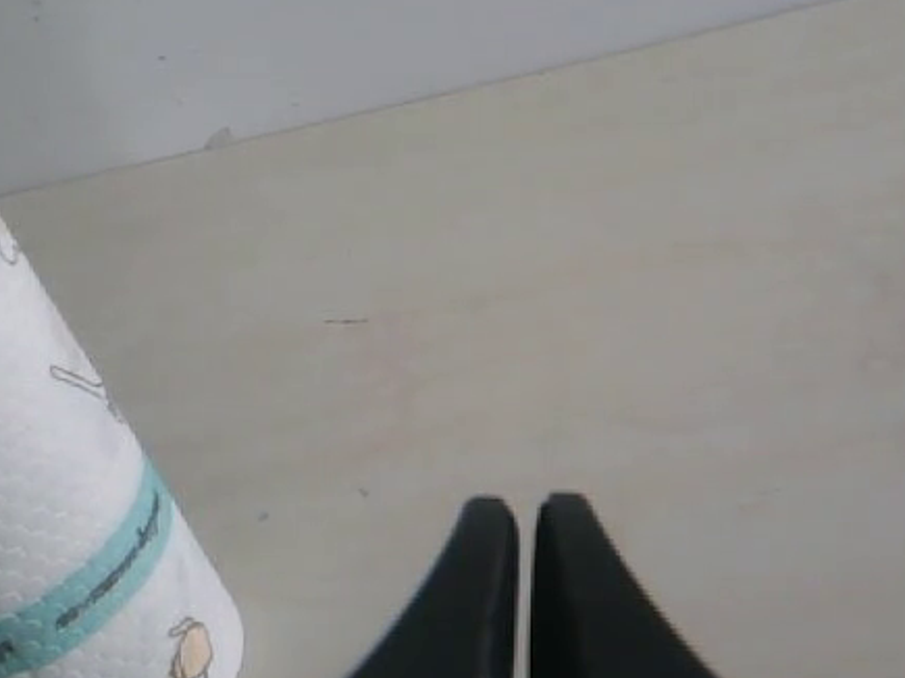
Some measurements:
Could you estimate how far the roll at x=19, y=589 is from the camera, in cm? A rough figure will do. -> 27 cm.
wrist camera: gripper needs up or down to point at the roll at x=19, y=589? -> Down.
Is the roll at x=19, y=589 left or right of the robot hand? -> Left.
